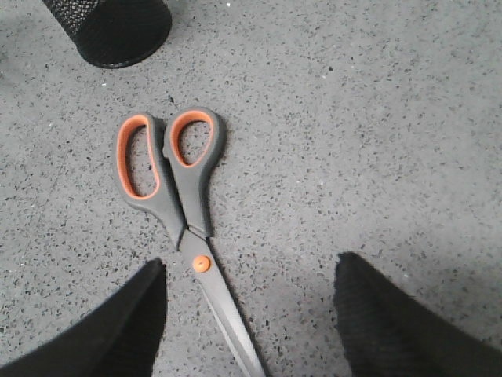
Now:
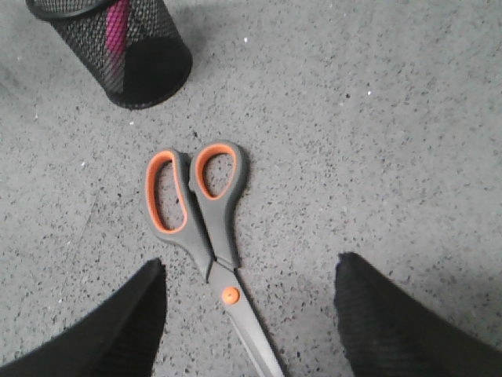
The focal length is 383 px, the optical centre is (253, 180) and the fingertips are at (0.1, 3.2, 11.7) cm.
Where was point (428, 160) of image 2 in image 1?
[407, 137]
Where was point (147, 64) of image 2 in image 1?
[123, 22]
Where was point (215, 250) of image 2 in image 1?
[187, 218]
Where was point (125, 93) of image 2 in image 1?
[99, 52]
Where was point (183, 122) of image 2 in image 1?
[159, 87]
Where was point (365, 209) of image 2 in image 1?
[341, 183]
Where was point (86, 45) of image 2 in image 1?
out of view
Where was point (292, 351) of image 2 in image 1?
[261, 319]
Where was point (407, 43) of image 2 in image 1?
[393, 19]
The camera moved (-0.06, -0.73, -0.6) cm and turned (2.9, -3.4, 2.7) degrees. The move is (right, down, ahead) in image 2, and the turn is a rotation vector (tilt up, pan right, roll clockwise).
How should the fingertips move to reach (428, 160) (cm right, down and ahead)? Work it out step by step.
Same point in image 1: (407, 137)
Lens distortion: small
With the camera's turn undone = (407, 137) rotated by (-2.9, 3.4, -2.7) degrees = (431, 148)
Disparity in y = 148 - 160 = -12 px
Pixels from centre = 148 - 180 = -32 px
Depth = (focal length * move down - pixels from centre * move ahead) / disparity = (383 * (-0.73) - (-32) * (-0.6)) / (-12) = (-279.59 - 19.2) / (-12) = -298.79 / (-12) = 24.9 cm
Right of the camera = (x - centre x) * depth / focal length = (428 - 253) * 24.9 / 383 = 11.4 cm
Down from the camera = (y - centre y) * depth / focal length = (160 - 180) * 24.9 / 383 = -1.3 cm
From the fingertips = (right, down, depth) - fingertips = (11.4, -1.3, 24.9) - (0.1, 3.2, 11.7) = (11.3, -4.5, 13.2) cm
Would the fingertips close on that exact spot? no
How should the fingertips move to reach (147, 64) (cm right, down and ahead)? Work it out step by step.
Same point in image 1: (123, 22)
Lens distortion: small, but there's too little parallax to triangulate reliably
Depth: about 31.1 cm
Right of the camera = (x - centre x) * depth / focal length = (147 - 253) * 31.1 / 383 = -8.6 cm
Down from the camera = (y - centre y) * depth / focal length = (64 - 180) * 31.1 / 383 = -9.4 cm
From the fingertips = (right, down, depth) - fingertips = (-8.6, -9.4, 31.1) - (0.1, 3.2, 11.7) = (-8.7, -12.6, 19.4) cm
Would the fingertips close on that exact spot? no
